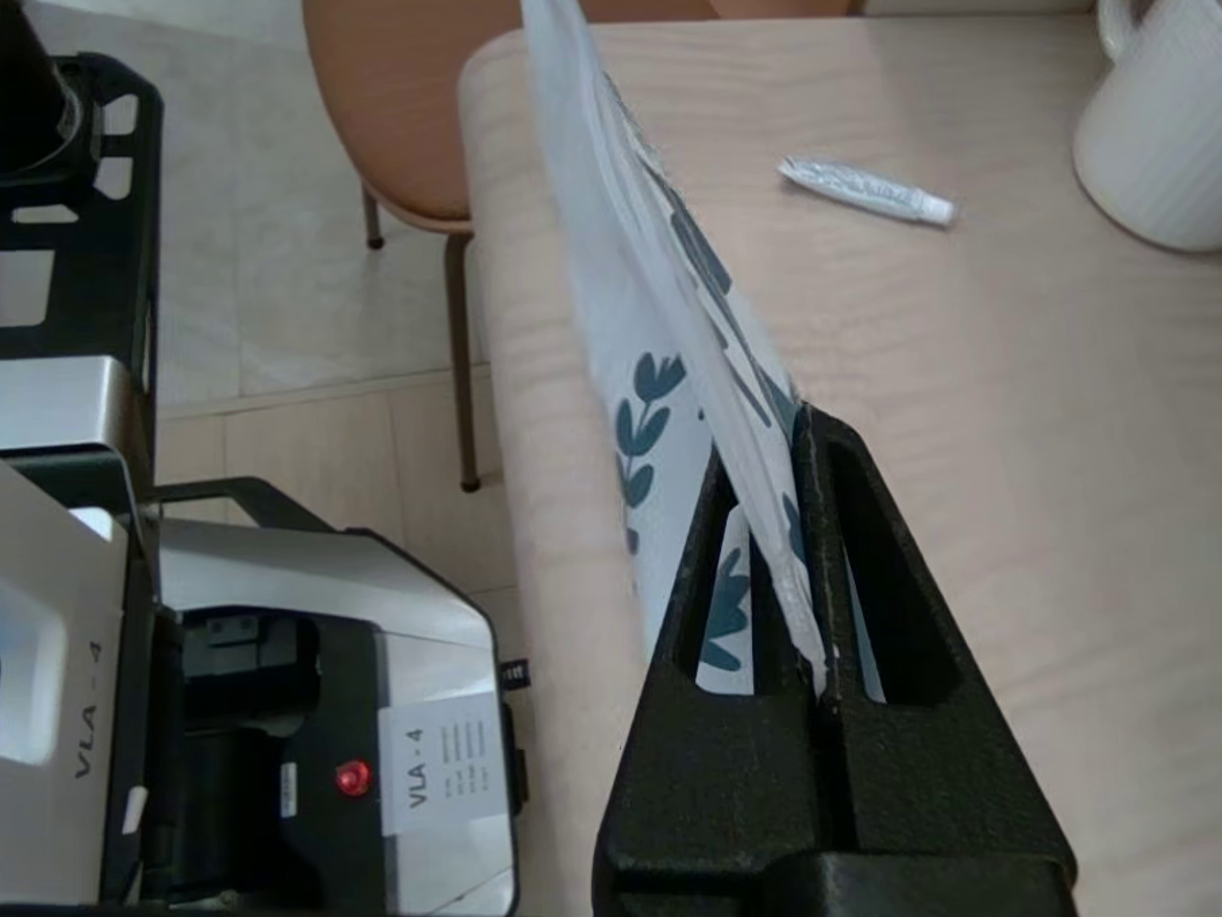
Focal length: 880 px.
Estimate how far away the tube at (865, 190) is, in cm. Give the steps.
Actual span ≈ 7.6 cm
Edges: (781, 162), (954, 220)
Span in the image = √((954 − 781)² + (220 − 162)²) = 182 px
Depth = focal length × actual span / span in the image = 880 × 7.6 / 182 = 36.7 cm
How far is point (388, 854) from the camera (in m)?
0.699
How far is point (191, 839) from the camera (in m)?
0.717
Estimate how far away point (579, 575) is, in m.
0.289
